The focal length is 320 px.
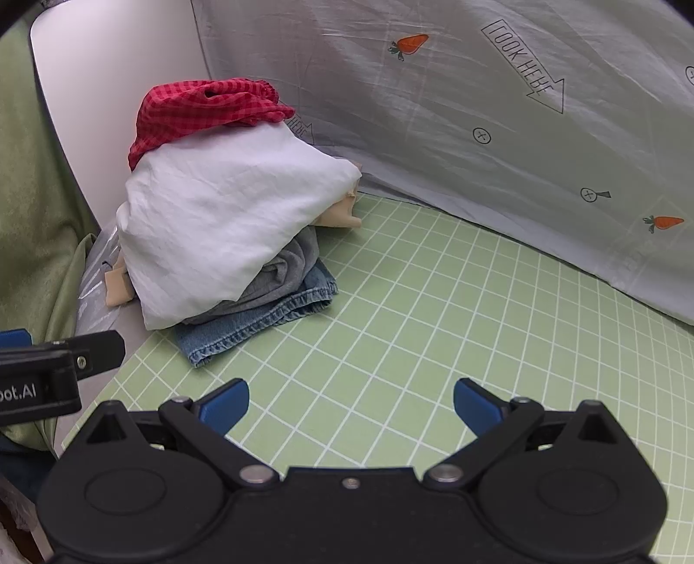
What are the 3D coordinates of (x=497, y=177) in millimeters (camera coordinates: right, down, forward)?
(229, -202, 456)

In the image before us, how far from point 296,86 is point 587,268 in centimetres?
63.2

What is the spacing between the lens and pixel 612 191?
33.9cm

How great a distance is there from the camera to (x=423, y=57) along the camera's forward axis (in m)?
0.368

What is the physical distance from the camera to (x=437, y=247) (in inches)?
19.13

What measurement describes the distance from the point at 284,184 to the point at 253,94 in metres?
0.140

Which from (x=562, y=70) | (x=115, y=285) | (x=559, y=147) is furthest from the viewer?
(x=115, y=285)

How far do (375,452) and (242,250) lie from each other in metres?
0.255

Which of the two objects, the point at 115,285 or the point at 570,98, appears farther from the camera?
the point at 115,285

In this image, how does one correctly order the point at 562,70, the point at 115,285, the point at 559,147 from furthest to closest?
the point at 115,285
the point at 559,147
the point at 562,70

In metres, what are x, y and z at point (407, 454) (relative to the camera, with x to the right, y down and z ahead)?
(0.051, 0.146, 0.286)

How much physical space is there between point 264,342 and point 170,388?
0.441 ft

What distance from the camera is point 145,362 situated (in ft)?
1.193

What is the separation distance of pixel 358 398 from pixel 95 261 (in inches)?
20.29

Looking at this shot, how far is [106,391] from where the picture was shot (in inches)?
13.04

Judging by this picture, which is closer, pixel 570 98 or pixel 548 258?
pixel 570 98

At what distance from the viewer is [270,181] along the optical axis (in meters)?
0.346

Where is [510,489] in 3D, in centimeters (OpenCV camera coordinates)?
(2.9, 3.5, 4.8)

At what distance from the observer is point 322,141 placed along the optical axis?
1.995ft

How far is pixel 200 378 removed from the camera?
13.72 inches

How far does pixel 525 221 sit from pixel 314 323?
38.1 centimetres

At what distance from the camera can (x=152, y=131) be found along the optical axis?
1.069 ft

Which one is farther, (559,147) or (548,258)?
(548,258)
